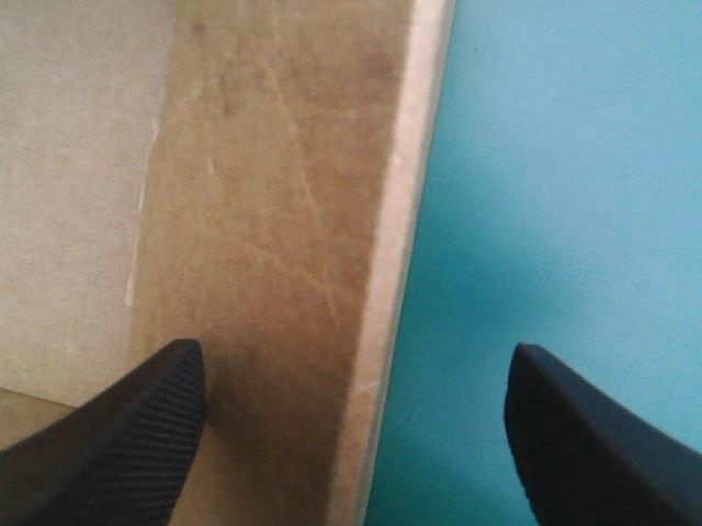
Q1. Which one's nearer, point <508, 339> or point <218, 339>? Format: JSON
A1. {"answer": "point <218, 339>"}

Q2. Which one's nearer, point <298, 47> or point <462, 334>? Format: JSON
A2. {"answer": "point <298, 47>"}

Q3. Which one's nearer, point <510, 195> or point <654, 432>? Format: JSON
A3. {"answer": "point <654, 432>"}

